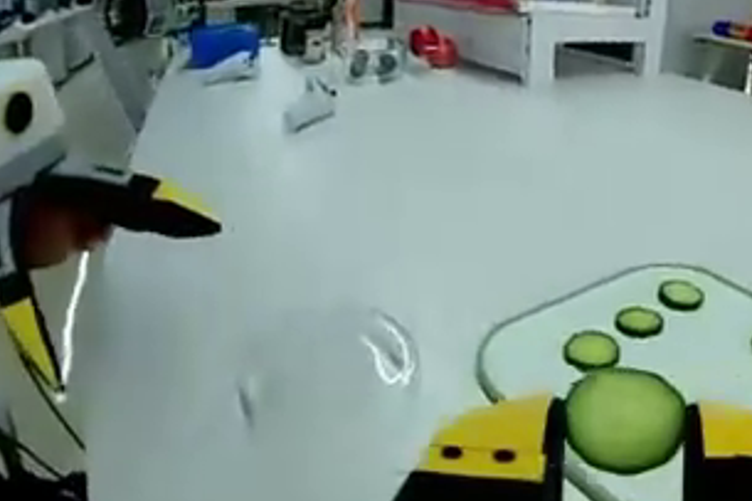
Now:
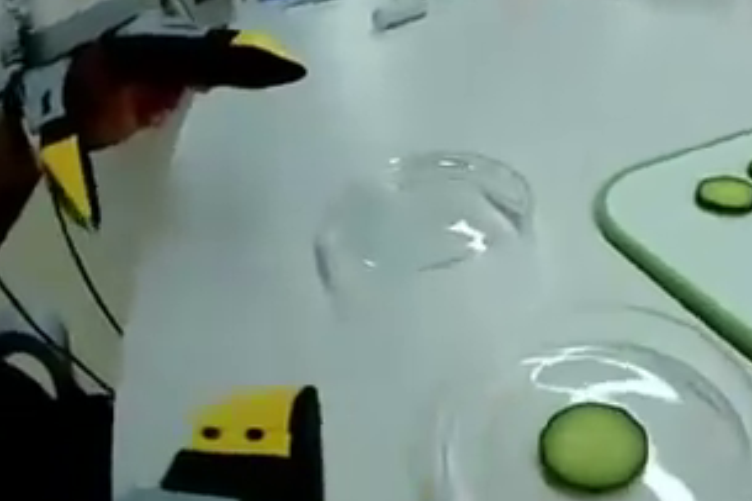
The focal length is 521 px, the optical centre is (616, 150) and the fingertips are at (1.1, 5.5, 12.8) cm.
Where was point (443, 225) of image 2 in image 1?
[339, 385]
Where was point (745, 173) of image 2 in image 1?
[612, 326]
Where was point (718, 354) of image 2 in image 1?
out of view
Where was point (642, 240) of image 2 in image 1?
[511, 400]
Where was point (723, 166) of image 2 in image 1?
[592, 318]
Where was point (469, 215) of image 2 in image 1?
[362, 376]
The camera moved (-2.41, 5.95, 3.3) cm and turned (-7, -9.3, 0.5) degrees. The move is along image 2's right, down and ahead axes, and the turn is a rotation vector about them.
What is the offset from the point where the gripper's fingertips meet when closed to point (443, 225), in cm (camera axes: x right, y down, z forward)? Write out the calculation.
Same point in image 1: (339, 385)
Lens distortion: too large to triangulate
Estimated depth ≈ 25.3 cm
Right of the camera ≈ -8.8 cm
Down from the camera ≈ 3.8 cm
Offset = (right, down, depth) - fingertips = (-8.8, 3.8, 25.3) - (1.1, 5.5, 12.8) = (-9.9, -1.7, 12.5) cm
Between the fingers? no
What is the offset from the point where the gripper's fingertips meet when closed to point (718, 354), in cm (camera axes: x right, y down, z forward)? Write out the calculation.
Same point in image 1: out of view, so can't triangulate
Estimated depth ≈ 18.3 cm
Right of the camera ≈ 3.9 cm
Down from the camera ≈ 7.7 cm
Offset = (right, down, depth) - fingertips = (3.9, 7.7, 18.3) - (1.1, 5.5, 12.8) = (2.8, 2.2, 5.5) cm
Between the fingers? no
